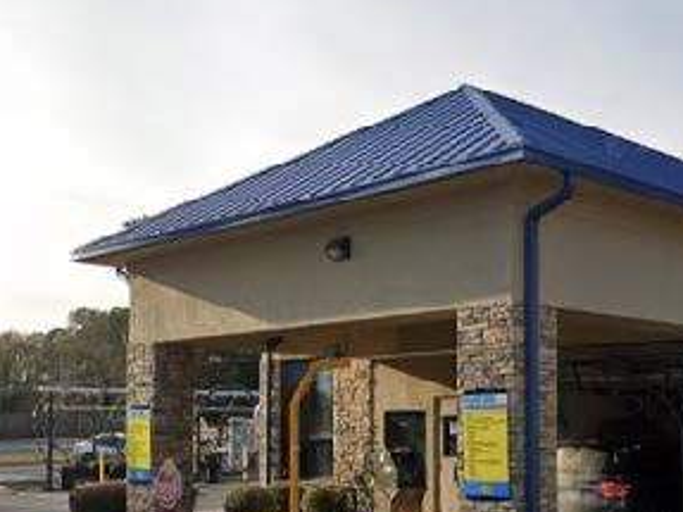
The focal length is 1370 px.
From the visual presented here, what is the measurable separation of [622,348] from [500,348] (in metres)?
6.42

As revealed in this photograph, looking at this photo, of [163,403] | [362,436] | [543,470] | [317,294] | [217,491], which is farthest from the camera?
[217,491]

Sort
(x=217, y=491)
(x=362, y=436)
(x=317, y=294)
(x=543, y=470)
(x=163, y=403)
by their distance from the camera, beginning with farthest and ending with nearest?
(x=217, y=491) > (x=362, y=436) > (x=163, y=403) > (x=317, y=294) > (x=543, y=470)

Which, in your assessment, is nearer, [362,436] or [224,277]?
[224,277]

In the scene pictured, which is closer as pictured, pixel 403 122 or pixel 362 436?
pixel 403 122

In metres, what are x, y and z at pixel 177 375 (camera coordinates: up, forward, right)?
(-1.66, 19.48, -2.27)

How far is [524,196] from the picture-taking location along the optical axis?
1359 centimetres

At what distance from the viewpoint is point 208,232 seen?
16.7 meters

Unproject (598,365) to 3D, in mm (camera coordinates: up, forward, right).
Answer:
(-1600, 19658, 3742)

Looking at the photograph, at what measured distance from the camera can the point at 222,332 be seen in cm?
1761

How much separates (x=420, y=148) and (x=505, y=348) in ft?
9.19

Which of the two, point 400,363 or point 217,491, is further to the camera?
point 217,491

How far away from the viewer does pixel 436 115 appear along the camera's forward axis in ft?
54.8

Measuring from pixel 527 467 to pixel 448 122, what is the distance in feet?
15.0

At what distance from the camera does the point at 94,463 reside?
149 ft

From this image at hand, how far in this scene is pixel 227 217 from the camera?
1640cm

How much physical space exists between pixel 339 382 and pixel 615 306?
31.7ft

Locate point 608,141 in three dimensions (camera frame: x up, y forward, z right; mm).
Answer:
(1503, 17683, 3494)

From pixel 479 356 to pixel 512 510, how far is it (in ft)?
5.21

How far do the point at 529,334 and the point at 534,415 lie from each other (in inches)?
31.6

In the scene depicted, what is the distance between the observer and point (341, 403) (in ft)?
77.7

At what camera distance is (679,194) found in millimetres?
14688

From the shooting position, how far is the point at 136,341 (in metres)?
19.5
